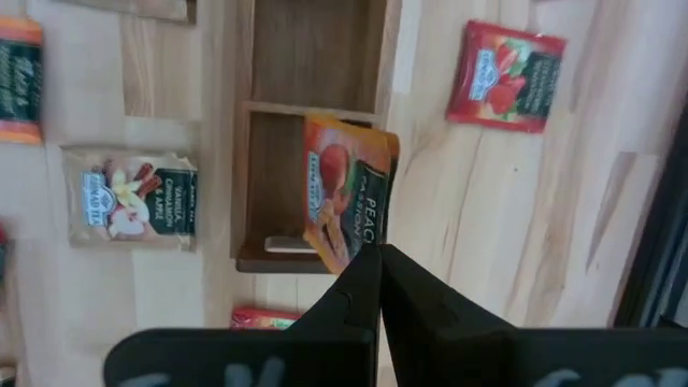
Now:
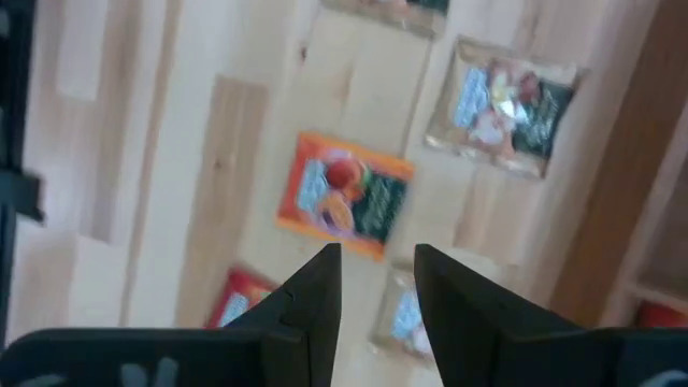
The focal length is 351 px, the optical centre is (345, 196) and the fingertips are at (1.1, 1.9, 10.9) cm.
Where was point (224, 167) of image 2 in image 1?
out of view
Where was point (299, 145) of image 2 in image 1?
out of view
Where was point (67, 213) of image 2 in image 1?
out of view
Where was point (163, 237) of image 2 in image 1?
out of view
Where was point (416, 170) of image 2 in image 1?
[48, 30]
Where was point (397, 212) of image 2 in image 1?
[41, 84]
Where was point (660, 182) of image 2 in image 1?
out of view
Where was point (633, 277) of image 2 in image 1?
[248, 94]
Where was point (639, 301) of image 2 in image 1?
[250, 112]
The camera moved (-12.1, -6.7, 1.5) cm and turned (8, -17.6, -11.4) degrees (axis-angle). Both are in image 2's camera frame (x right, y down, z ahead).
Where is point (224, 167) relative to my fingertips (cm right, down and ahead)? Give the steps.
In image 1: out of view, so can't triangulate
Depth ≈ 23.9 cm
Right of the camera = (x - centre x) × depth / focal length = (224 - 345) × 23.9 / 351 = -8.2 cm
Down from the camera = (y - centre y) × depth / focal length = (167 - 196) × 23.9 / 351 = -2.0 cm
From the fingertips = (right, down, depth) - fingertips = (-8.2, -2.0, 23.9) - (1.1, 1.9, 10.9) = (-9.3, -3.9, 13.0) cm
Between the fingers? no
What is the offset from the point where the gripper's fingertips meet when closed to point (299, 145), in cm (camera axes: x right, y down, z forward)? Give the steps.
In image 1: out of view, so can't triangulate
Depth ≈ 22.9 cm
Right of the camera = (x - centre x) × depth / focal length = (299 - 345) × 22.9 / 351 = -3.0 cm
Down from the camera = (y - centre y) × depth / focal length = (145 - 196) × 22.9 / 351 = -3.3 cm
From the fingertips = (right, down, depth) - fingertips = (-3.0, -3.3, 22.9) - (1.1, 1.9, 10.9) = (-4.1, -5.2, 12.0) cm
Between the fingers? no
